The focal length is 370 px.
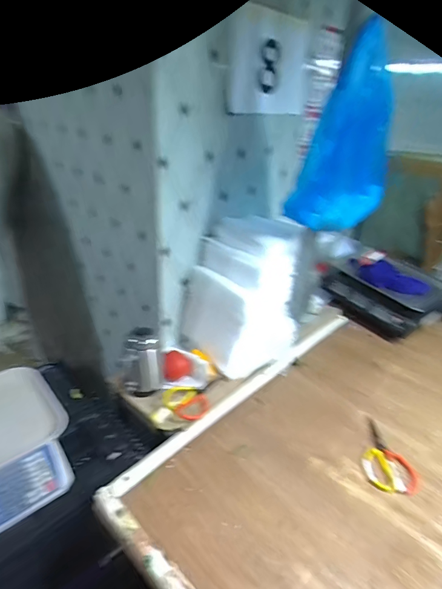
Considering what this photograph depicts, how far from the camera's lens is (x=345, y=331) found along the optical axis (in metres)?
1.123

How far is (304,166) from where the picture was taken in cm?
78.5

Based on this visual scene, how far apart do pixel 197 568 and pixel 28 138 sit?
4.082 feet

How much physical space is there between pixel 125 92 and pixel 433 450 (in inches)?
39.31

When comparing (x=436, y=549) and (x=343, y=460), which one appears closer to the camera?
(x=436, y=549)

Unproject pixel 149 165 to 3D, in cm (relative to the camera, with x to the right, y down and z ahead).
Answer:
(-15.1, -27.4, 77.9)

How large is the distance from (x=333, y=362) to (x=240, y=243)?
0.433 meters

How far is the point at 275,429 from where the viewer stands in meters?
0.790

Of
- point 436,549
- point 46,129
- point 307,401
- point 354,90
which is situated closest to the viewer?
point 436,549

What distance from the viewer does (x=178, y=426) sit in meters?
0.753

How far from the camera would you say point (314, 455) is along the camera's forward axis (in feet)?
2.431

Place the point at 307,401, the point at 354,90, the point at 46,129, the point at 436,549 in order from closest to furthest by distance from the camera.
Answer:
the point at 436,549
the point at 354,90
the point at 307,401
the point at 46,129

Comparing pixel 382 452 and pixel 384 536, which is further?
pixel 382 452

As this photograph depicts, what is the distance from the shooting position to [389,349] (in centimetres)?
108.0

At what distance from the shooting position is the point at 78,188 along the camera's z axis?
1032mm

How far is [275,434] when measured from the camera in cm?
77.9

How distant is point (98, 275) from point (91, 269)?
47 millimetres

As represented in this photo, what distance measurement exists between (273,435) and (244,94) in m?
0.784

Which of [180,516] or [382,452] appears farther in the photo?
[382,452]

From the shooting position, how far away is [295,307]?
3.237 ft

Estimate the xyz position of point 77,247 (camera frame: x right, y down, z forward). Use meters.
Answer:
(-0.463, -0.152, 1.185)

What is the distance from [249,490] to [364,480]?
228 millimetres

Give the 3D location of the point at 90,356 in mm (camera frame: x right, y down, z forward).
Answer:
(-534, 254, 1499)
